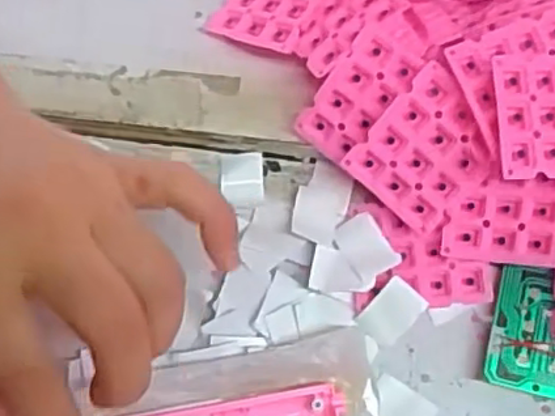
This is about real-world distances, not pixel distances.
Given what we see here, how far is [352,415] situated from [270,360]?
0.134 feet

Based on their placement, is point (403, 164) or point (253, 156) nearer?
point (403, 164)

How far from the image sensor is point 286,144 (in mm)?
354

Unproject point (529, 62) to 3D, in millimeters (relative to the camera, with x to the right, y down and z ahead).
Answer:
(102, -59, 305)

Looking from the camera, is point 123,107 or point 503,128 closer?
point 503,128

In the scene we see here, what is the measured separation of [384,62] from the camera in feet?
1.073

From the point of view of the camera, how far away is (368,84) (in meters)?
0.330

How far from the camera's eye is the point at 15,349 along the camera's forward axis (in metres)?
0.230

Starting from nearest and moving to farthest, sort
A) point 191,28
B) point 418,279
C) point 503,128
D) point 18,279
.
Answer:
point 18,279 < point 503,128 < point 418,279 < point 191,28

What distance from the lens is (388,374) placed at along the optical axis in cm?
33.2

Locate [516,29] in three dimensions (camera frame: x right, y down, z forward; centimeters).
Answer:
(10.1, -7.5, 31.9)

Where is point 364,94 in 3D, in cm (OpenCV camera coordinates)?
(3.8, -5.0, 33.2)

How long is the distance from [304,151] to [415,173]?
5.9 cm

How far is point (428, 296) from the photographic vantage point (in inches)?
13.18

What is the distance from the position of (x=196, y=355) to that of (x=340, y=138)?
0.116 metres

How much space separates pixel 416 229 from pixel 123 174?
0.137 meters

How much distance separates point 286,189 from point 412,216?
0.064 metres

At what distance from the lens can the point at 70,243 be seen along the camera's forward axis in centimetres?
23.6

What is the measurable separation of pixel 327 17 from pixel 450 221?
0.109 metres

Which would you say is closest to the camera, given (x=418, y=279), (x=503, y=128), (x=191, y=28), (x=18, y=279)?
(x=18, y=279)

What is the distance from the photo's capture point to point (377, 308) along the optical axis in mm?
334

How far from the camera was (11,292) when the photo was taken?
0.231 m

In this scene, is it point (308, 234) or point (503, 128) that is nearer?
point (503, 128)
